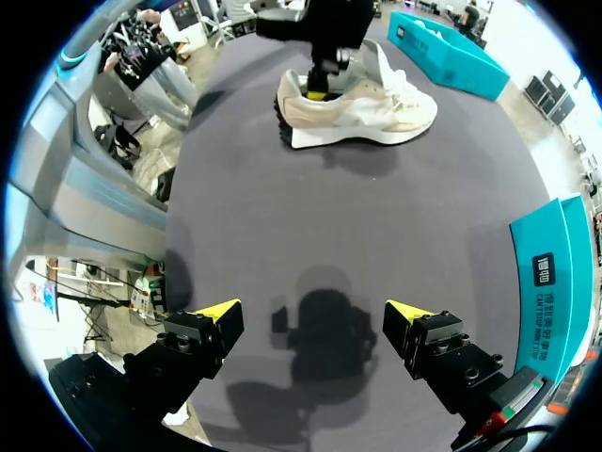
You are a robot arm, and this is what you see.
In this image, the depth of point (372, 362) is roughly 22 centimeters.
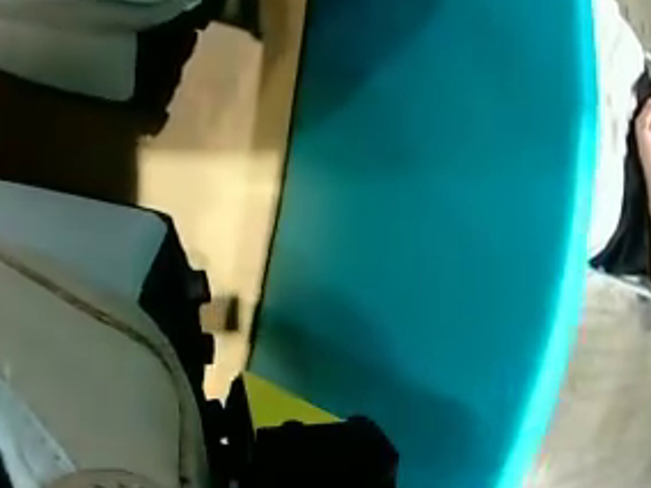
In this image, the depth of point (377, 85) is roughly 14 centimeters.
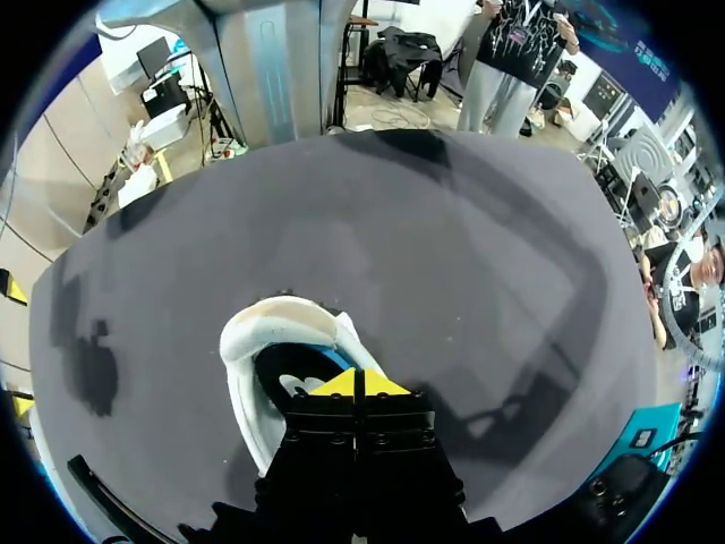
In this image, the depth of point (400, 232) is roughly 24 centimeters.
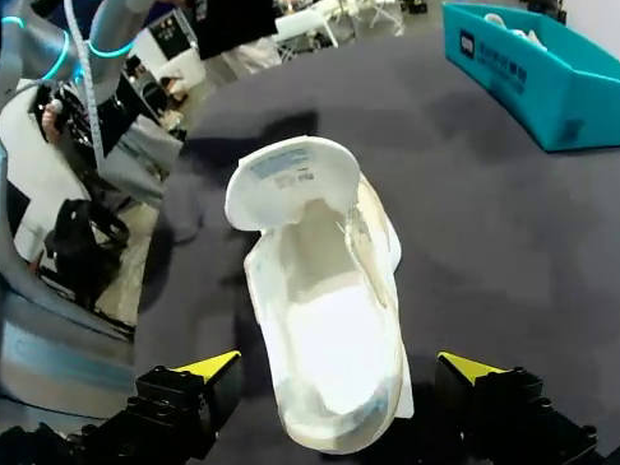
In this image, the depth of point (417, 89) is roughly 41 centimeters.
